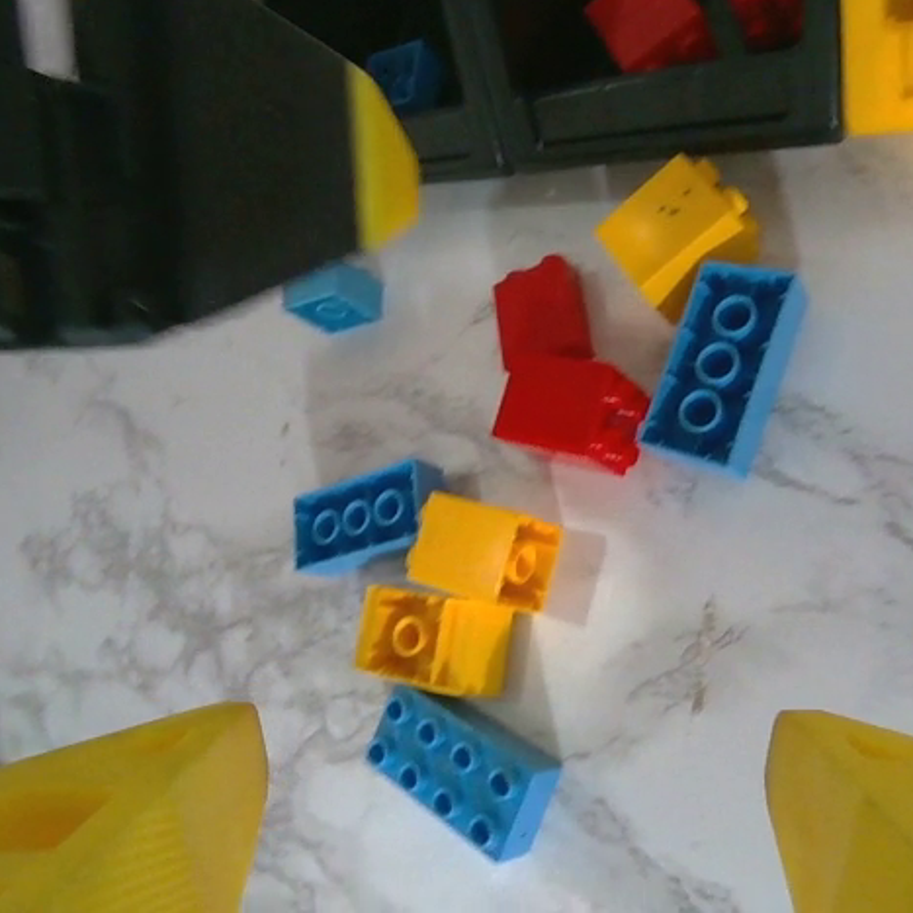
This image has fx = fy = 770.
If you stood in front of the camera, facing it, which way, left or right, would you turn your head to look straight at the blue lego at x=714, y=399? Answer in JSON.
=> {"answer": "left"}
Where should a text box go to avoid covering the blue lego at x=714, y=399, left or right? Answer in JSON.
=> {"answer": "left"}
